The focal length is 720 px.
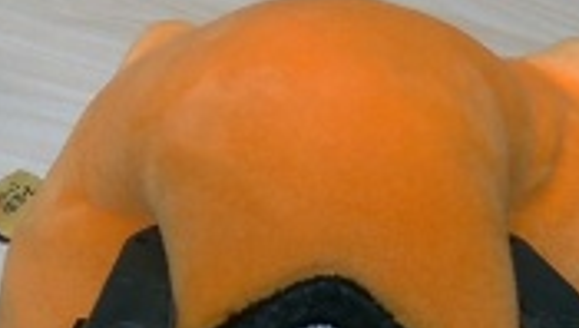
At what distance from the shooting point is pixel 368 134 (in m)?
0.078

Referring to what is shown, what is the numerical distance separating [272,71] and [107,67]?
23.2cm

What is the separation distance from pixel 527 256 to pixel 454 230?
20 millimetres

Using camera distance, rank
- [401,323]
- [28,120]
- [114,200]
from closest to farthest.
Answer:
[401,323], [114,200], [28,120]

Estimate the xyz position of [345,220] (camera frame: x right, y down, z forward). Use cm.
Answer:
(0.6, 0.6, 7.4)

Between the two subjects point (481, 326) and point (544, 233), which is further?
point (544, 233)

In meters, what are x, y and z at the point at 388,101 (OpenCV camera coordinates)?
(0.011, -0.007, 0.081)

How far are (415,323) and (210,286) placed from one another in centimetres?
2.1

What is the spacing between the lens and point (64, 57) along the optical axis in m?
0.301

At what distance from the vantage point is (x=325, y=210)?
0.074m

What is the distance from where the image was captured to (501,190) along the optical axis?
0.284 ft

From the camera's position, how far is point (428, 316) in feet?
0.232

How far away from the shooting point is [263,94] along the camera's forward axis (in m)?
0.081

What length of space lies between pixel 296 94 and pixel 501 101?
3.0cm

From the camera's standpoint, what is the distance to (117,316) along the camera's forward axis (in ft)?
0.237

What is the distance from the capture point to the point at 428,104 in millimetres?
82

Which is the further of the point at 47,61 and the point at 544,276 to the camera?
the point at 47,61
